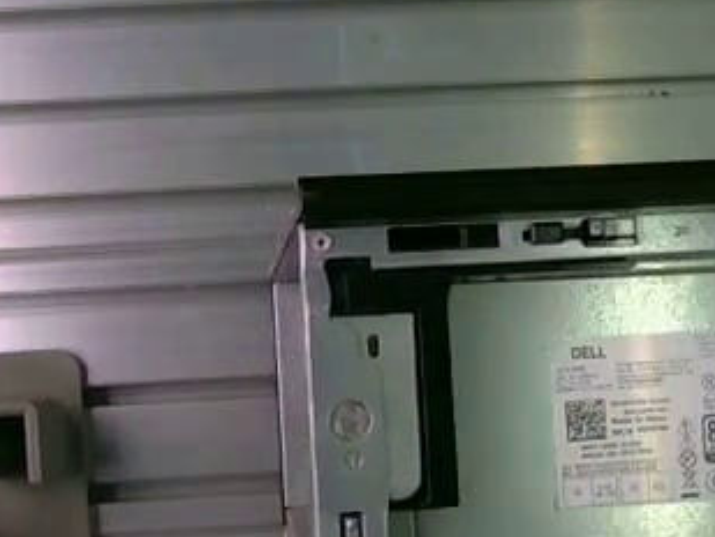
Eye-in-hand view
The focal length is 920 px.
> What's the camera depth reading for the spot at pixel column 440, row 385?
Measured from the camera, the spot at pixel column 440, row 385 is 215 mm away.
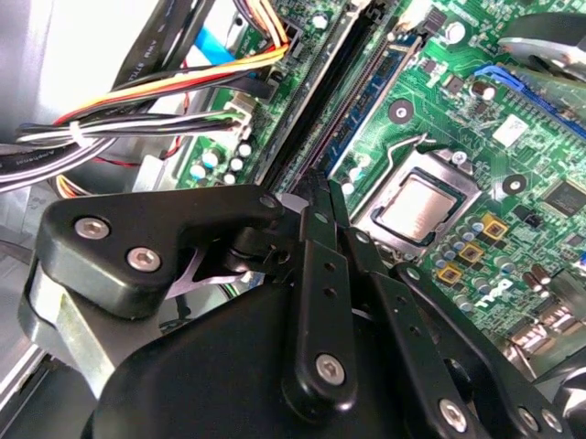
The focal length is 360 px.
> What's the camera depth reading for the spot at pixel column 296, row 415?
Measured from the camera, the spot at pixel column 296, row 415 is 62 mm away.
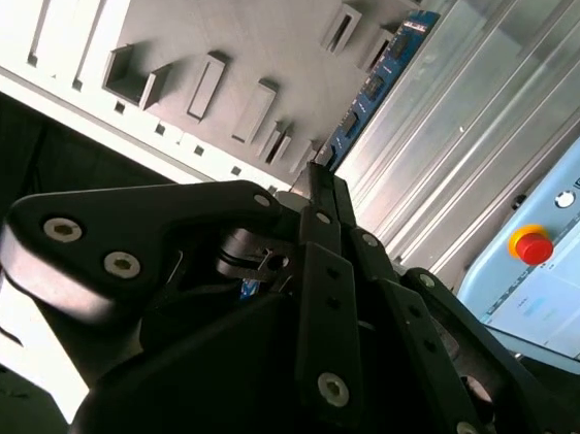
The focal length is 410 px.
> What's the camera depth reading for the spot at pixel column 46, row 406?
Measured from the camera, the spot at pixel column 46, row 406 is 1607 mm away.
